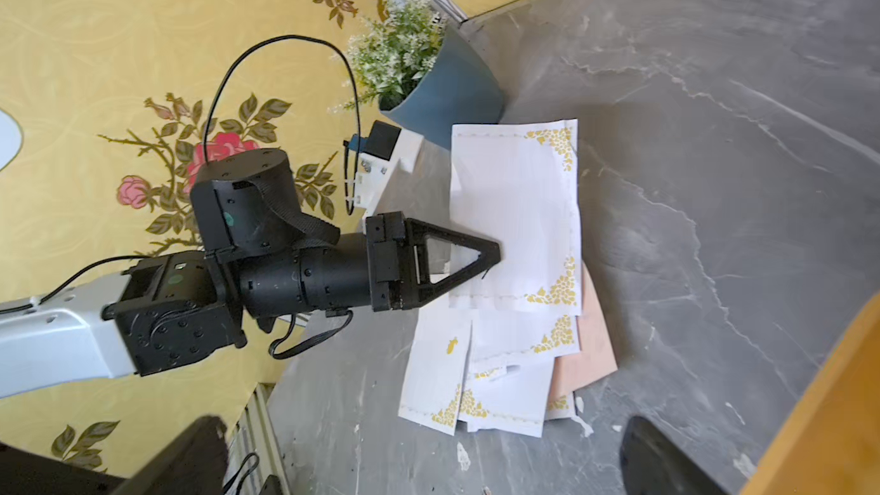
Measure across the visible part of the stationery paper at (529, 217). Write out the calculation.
Actual size ~ 9.3 cm
Edge pixels: (450, 217), (578, 217)
Apparent size = 578 - 450 = 128 px
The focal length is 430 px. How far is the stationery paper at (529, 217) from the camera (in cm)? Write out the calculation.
Distance = focal length * actual size / apparent size = 430 * 9.3 / 128 = 31.2 cm
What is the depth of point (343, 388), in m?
0.546
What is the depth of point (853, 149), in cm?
25.1
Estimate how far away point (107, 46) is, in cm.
62.2
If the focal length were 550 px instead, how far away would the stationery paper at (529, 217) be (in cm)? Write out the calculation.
Distance = focal length * actual size / apparent size = 550 * 9.3 / 128 = 40.0 cm
